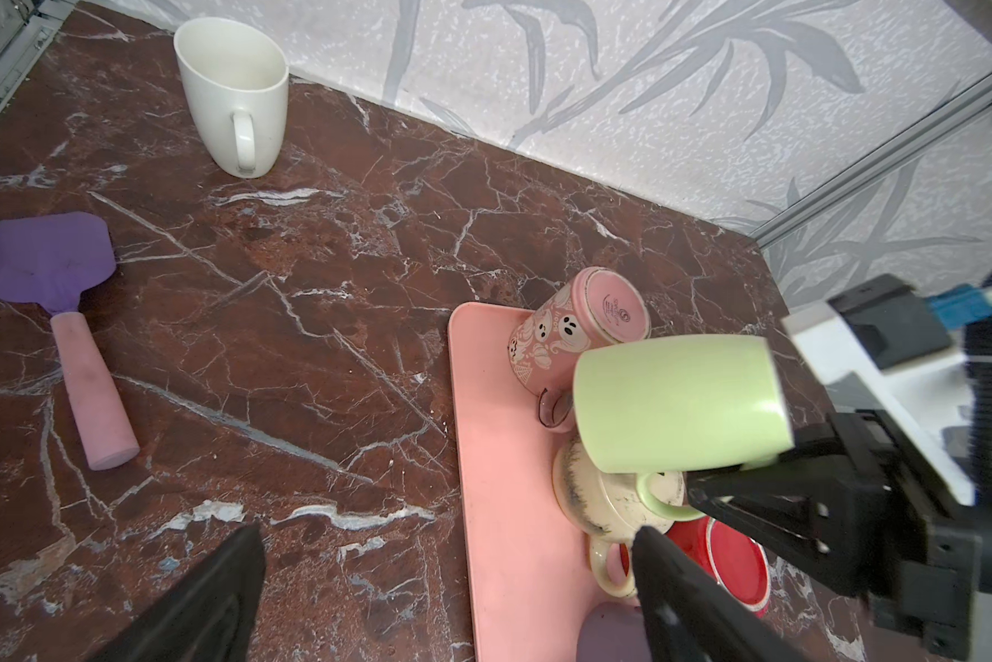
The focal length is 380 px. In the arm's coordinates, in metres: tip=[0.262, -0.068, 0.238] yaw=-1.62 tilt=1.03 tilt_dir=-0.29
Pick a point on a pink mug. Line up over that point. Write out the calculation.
Pink mug: pixel (594, 314)
Going straight down, the gripper lands at: (331, 561)
Gap right in the picture: about 0.174 m
Gap up in the picture: about 0.169 m
Picture right, in the arm's axes = (cos(yaw), sin(yaw)) = (cos(-1.62), sin(-1.62)) = (-0.049, -0.999)
Picture up, in the arm's axes = (-sin(yaw), cos(yaw)) = (0.999, -0.049)
Move = gap right * picture right + gap up * picture up = 0.174 * (-0.049, -0.999) + 0.169 * (0.999, -0.049) = (0.160, -0.182) m
Goal = tip + move = (0.262, -0.068) + (0.160, -0.182) = (0.422, -0.250) m
Length of the move = sqrt(0.160^2 + (-0.182)^2) = 0.242 m
Lined up before moving (within 0.02 m)? 0.242 >= 0.02, so no
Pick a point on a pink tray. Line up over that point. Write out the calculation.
Pink tray: pixel (534, 589)
Going straight down, the gripper lands at: (331, 561)
Gap right in the picture: about 0.171 m
Gap up in the picture: about -0.021 m
Picture right, in the arm's axes = (cos(yaw), sin(yaw)) = (cos(-1.62), sin(-1.62)) = (-0.049, -0.999)
Picture up, in the arm's axes = (-sin(yaw), cos(yaw)) = (0.999, -0.049)
Move = gap right * picture right + gap up * picture up = 0.171 * (-0.049, -0.999) + (-0.021) * (0.999, -0.049) = (-0.029, -0.170) m
Goal = tip + move = (0.262, -0.068) + (-0.029, -0.170) = (0.233, -0.238) m
Length of the move = sqrt((-0.029)^2 + (-0.170)^2) = 0.172 m
Lined up before moving (within 0.02 m)? 0.172 >= 0.02, so no
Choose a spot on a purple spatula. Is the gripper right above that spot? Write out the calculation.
Purple spatula: pixel (49, 255)
Going straight down, the gripper lands at: (331, 561)
Gap right in the picture: about -0.230 m
Gap up in the picture: about 0.182 m
Picture right, in the arm's axes = (cos(yaw), sin(yaw)) = (cos(-1.62), sin(-1.62)) = (-0.049, -0.999)
Picture up, in the arm's axes = (-sin(yaw), cos(yaw)) = (0.999, -0.049)
Move = gap right * picture right + gap up * picture up = -0.230 * (-0.049, -0.999) + 0.182 * (0.999, -0.049) = (0.193, 0.221) m
Goal = tip + move = (0.262, -0.068) + (0.193, 0.221) = (0.455, 0.153) m
Length of the move = sqrt(0.193^2 + 0.221^2) = 0.293 m
Lined up (within 0.02 m)? 0.293 >= 0.02, so no
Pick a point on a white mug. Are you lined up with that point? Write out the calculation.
White mug: pixel (232, 61)
Going straight down, the gripper lands at: (331, 561)
Gap right in the picture: about -0.153 m
Gap up in the picture: about 0.369 m
Picture right, in the arm's axes = (cos(yaw), sin(yaw)) = (cos(-1.62), sin(-1.62)) = (-0.049, -0.999)
Picture up, in the arm's axes = (-sin(yaw), cos(yaw)) = (0.999, -0.049)
Move = gap right * picture right + gap up * picture up = -0.153 * (-0.049, -0.999) + 0.369 * (0.999, -0.049) = (0.376, 0.135) m
Goal = tip + move = (0.262, -0.068) + (0.376, 0.135) = (0.638, 0.067) m
Length of the move = sqrt(0.376^2 + 0.135^2) = 0.400 m
Lined up (within 0.02 m)? 0.400 >= 0.02, so no
